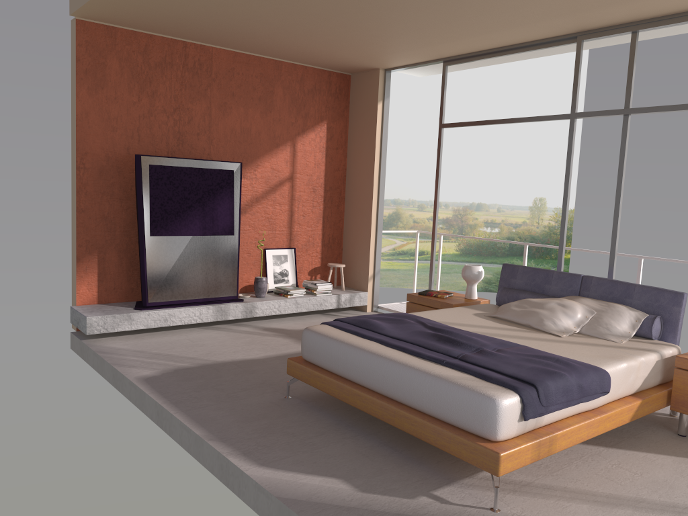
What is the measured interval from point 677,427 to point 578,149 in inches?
862

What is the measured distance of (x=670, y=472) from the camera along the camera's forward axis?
3574 mm

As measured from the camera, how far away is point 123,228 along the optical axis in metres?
6.39

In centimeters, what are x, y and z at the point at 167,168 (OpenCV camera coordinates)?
(-183, -93, 620)

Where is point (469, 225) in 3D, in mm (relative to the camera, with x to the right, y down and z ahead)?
(5183, -1348, 24644)

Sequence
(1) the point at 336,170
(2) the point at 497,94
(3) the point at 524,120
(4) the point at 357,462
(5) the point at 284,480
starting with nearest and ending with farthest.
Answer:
(5) the point at 284,480
(4) the point at 357,462
(3) the point at 524,120
(1) the point at 336,170
(2) the point at 497,94

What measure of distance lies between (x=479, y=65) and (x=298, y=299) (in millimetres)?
3556

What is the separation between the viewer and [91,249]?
620cm

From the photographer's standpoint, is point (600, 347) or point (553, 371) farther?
point (600, 347)

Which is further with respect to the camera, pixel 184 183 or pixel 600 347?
pixel 184 183

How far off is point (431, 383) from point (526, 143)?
2259 centimetres

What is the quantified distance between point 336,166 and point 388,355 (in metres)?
4.68

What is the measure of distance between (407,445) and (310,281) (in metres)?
4.02

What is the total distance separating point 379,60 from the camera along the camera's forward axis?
282 inches

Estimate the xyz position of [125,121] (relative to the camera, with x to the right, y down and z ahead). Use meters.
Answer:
(-2.30, -1.43, 6.27)

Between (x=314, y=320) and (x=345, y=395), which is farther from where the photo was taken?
(x=314, y=320)

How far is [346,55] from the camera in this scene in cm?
695

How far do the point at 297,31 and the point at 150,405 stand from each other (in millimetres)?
3845

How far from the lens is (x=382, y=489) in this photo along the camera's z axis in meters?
3.20

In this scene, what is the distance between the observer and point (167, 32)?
630 centimetres

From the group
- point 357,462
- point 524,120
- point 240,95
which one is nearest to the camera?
point 357,462

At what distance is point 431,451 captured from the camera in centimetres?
371

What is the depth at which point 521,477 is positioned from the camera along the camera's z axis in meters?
3.42
